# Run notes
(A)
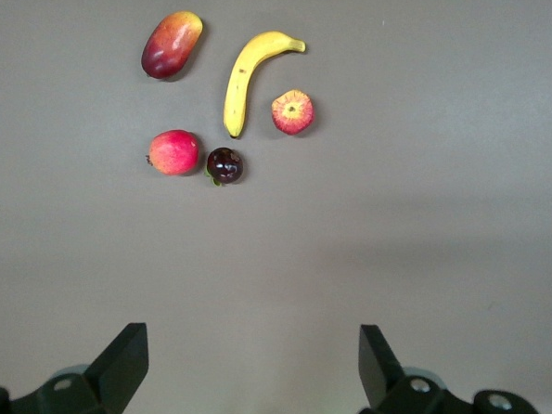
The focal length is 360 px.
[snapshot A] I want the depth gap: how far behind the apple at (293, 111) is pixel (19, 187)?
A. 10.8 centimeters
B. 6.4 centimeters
A. 10.8 centimeters
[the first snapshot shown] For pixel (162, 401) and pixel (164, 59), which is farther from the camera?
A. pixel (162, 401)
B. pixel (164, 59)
A. pixel (162, 401)
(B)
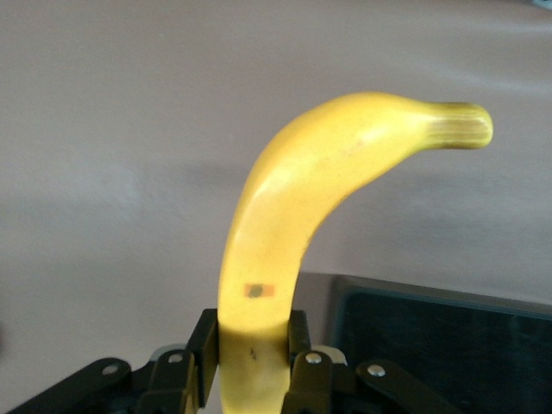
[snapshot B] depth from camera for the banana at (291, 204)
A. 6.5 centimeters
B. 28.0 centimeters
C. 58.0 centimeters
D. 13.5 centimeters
D. 13.5 centimeters
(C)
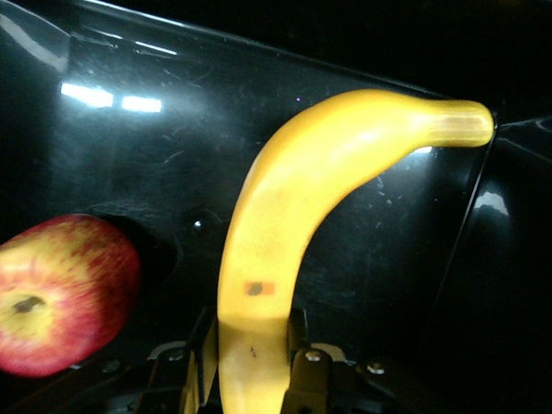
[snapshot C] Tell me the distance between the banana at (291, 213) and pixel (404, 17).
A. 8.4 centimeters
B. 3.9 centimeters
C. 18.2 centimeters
A. 8.4 centimeters
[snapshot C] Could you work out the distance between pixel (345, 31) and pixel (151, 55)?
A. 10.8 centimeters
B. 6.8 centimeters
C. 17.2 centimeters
A. 10.8 centimeters
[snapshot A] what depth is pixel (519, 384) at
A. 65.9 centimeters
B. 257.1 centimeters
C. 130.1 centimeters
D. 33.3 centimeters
A. 65.9 centimeters
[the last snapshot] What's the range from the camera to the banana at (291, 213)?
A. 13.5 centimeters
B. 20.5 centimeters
A. 13.5 centimeters
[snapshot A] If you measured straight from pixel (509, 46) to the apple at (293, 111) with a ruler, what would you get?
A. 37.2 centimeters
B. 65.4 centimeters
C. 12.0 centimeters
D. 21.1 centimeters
A. 37.2 centimeters
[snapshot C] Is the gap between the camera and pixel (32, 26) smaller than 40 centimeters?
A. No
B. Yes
B. Yes
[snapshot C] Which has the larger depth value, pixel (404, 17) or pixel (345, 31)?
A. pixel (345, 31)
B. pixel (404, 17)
A. pixel (345, 31)
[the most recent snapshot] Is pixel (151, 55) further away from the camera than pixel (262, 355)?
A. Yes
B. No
A. Yes
